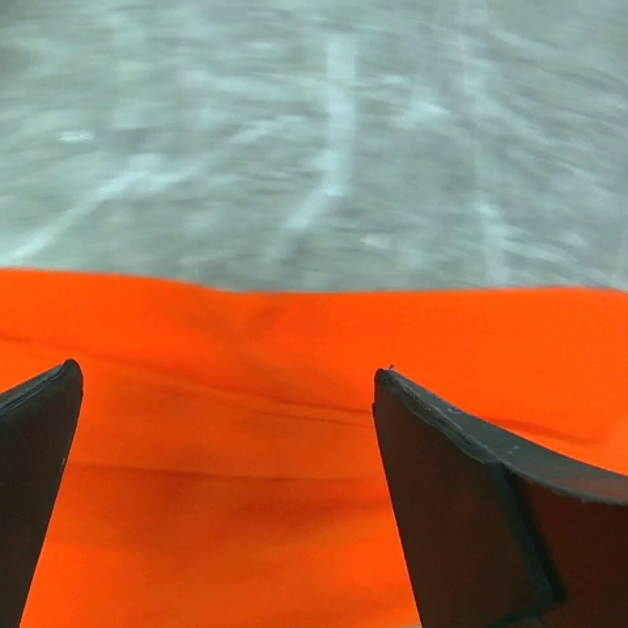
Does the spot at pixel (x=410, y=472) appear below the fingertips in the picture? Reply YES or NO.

YES.

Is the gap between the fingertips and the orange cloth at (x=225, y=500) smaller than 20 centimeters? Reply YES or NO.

YES.

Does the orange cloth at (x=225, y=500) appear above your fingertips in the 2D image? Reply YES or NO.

NO.

